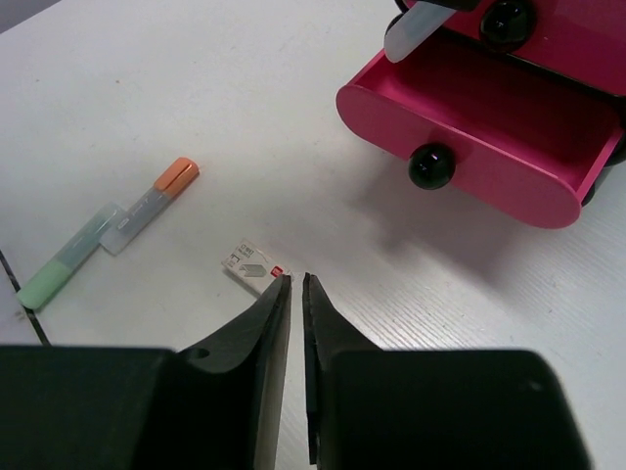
Query: How far away from the viewer does the tiny white rectangular eraser sit in m? Reply in plain English.
Result: It's 0.32 meters away.
Query: Would a 0.06 meters slot accommodate the teal-capped stick located at (51,278) widthwise? Return a boolean.
Result: true
